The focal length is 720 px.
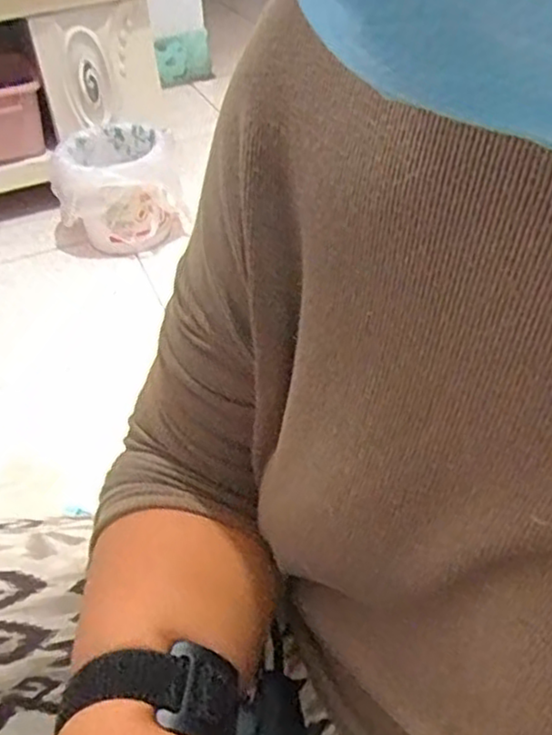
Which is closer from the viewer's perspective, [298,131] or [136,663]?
[298,131]

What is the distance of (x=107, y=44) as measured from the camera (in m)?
1.465

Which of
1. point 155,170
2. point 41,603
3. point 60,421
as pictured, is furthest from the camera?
point 155,170

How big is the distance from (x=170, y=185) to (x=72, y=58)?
0.323m

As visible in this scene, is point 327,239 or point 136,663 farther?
point 136,663

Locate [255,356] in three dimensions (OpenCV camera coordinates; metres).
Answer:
(-0.008, -0.004, 0.282)

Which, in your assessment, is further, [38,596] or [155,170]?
[155,170]

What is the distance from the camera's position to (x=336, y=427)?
25.3cm

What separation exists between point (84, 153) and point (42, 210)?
9.09 inches

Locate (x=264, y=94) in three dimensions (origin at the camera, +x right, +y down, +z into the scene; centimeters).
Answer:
(-0.4, -10.0, 26.4)

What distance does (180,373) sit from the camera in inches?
12.60

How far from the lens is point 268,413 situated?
29.6 cm

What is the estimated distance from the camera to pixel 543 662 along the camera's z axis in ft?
0.700

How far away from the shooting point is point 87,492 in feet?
3.767

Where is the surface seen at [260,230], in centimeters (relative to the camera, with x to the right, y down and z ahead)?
(-0.6, -5.1, 26.4)

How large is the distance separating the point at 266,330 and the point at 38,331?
108.0 cm

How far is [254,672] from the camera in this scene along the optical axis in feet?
0.993

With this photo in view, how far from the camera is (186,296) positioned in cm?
30.8

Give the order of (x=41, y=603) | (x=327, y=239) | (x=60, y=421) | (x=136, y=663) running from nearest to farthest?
1. (x=327, y=239)
2. (x=136, y=663)
3. (x=41, y=603)
4. (x=60, y=421)

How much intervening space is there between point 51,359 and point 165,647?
3.340 feet

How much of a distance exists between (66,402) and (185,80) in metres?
1.335

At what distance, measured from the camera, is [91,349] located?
4.245ft

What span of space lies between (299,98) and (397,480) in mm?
135
